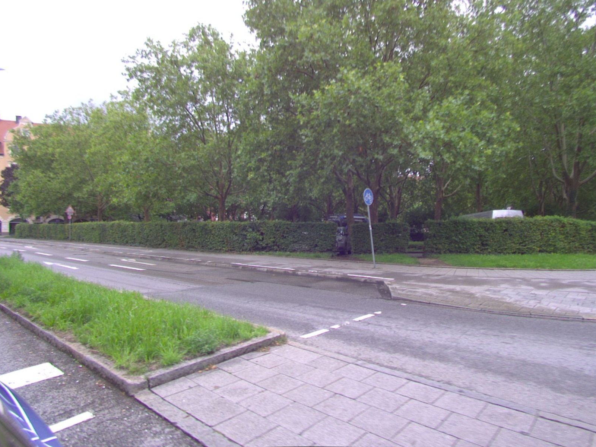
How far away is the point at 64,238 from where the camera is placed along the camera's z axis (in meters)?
41.4

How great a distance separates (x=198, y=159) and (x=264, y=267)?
10263 mm

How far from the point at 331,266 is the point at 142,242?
19.1 m

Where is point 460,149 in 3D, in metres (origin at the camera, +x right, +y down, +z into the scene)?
(4.99, -2.19, 11.15)

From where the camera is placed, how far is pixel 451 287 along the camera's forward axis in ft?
31.4

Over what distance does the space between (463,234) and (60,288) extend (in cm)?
1616

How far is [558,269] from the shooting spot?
1220 centimetres

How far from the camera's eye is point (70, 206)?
49.1 meters

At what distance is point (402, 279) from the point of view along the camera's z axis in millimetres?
10861

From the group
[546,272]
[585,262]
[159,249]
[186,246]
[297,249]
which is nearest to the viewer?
[546,272]

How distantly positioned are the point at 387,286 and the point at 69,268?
13.3 m

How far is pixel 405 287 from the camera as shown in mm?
9676

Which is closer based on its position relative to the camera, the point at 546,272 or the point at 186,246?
the point at 546,272

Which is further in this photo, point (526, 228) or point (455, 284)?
point (526, 228)

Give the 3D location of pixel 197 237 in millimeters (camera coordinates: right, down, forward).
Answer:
(-6276, 823, 23616)

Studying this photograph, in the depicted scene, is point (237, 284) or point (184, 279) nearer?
point (237, 284)

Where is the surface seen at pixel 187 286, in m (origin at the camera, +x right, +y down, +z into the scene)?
(-3.09, 1.71, 10.63)

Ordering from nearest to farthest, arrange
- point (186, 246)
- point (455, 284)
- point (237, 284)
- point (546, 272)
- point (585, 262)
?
point (455, 284), point (237, 284), point (546, 272), point (585, 262), point (186, 246)

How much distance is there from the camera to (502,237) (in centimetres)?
1709

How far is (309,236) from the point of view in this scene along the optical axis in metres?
19.3

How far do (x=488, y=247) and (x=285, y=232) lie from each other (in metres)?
10.0

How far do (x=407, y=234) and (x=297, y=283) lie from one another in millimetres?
8947

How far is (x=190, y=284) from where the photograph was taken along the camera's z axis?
36.0 ft
